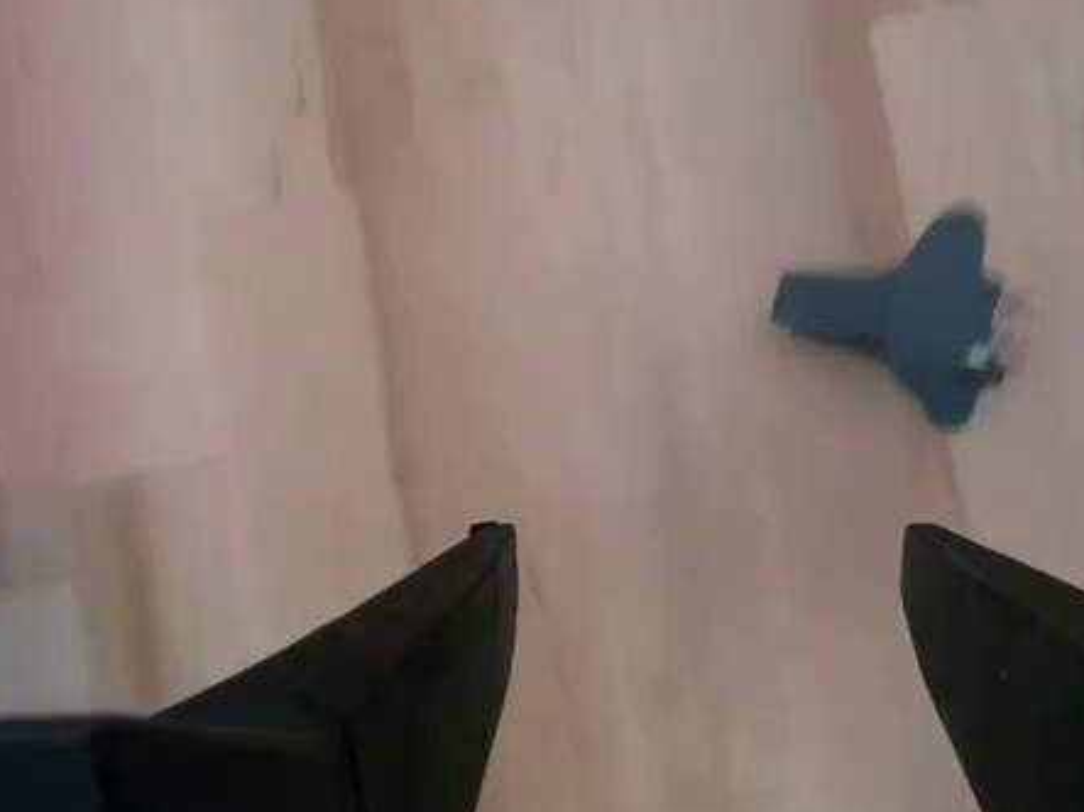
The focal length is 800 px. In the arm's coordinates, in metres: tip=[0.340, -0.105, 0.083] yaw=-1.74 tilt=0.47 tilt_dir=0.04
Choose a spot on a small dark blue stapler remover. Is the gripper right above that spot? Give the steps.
Small dark blue stapler remover: pixel (911, 316)
Spot straight below the gripper: (724, 544)
Error right in the picture ~ 0.038 m
Error up in the picture ~ 0.047 m
Picture right, in the arm's axes = (cos(yaw), sin(yaw)) = (cos(-1.74), sin(-1.74)) = (-0.168, -0.986)
Picture up, in the arm's axes = (-sin(yaw), cos(yaw)) = (0.986, -0.168)
Move = error right * picture right + error up * picture up = 0.038 * (-0.168, -0.986) + 0.047 * (0.986, -0.168) = (0.040, -0.045) m
Target = tip + move = (0.340, -0.105) + (0.040, -0.045) = (0.380, -0.150) m
Distance to move = sqrt(0.040**2 + (-0.045)**2) = 0.060 m
Lined up (within 0.02 m)? 0.060 >= 0.02, so no
